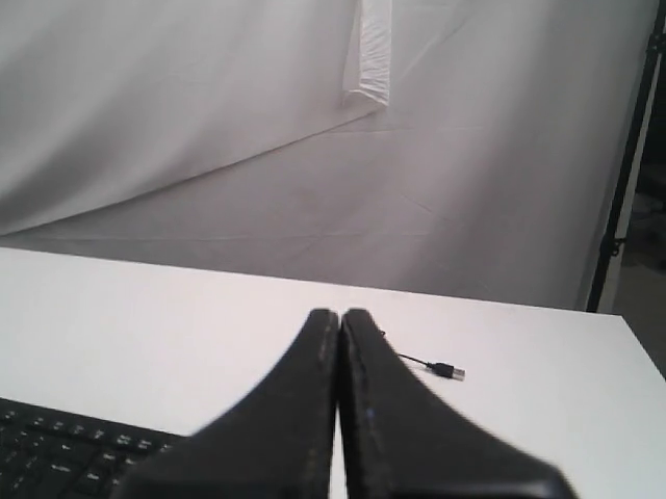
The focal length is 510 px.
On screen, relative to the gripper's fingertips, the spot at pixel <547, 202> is higher.
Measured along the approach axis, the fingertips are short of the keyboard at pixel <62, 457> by 21.6 cm.
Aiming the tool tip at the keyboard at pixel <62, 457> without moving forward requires 20.8 cm left and 23.4 cm down.
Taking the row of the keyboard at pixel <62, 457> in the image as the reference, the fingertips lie above it.
